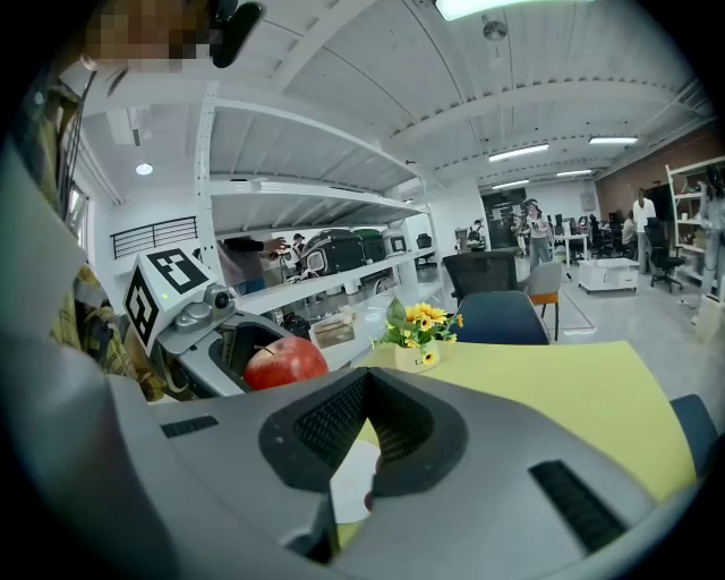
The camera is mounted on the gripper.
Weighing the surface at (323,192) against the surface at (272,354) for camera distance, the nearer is the surface at (272,354).
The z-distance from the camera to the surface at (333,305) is 351.1 cm.
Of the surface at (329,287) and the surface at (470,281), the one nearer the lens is the surface at (329,287).
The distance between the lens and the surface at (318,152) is 97.5 cm.
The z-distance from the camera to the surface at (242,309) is 49.3 cm.
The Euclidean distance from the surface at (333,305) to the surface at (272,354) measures 345.3 cm.
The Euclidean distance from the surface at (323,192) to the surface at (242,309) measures 62.0 cm.
